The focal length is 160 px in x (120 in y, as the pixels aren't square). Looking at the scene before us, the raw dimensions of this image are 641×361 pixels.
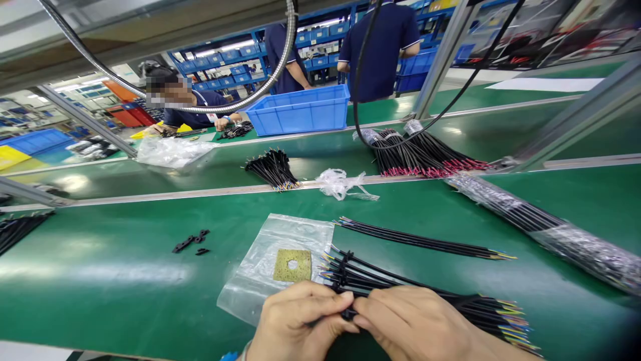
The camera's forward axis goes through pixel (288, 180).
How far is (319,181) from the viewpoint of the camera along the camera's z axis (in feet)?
1.53

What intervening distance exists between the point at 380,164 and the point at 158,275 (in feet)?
2.21

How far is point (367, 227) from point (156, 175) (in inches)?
41.50

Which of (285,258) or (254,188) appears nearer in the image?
(285,258)

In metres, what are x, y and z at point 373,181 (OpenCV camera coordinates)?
(0.241, 0.002, 0.446)

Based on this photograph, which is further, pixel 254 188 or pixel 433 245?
pixel 254 188

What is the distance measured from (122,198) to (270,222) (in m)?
0.64

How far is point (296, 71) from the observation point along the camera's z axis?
1.38m

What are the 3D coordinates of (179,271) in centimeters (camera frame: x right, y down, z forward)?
(-23.5, 25.9, 33.8)

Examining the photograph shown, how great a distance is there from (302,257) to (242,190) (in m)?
0.31

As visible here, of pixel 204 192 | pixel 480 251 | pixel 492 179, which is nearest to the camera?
pixel 480 251

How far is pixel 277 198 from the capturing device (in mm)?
463

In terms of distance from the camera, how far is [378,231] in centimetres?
32.2

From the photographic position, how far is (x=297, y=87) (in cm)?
156.0

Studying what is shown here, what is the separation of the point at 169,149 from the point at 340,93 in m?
0.96

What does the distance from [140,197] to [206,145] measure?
1.458 feet

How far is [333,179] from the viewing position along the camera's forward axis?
0.44 m

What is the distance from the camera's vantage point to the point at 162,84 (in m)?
0.93

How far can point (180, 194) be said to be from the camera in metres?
0.56

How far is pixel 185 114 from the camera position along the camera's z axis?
117.9 centimetres

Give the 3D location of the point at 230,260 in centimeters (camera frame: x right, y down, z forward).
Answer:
(-12.4, 22.6, 33.4)

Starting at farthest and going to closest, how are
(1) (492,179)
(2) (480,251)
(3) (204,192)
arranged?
1. (3) (204,192)
2. (1) (492,179)
3. (2) (480,251)
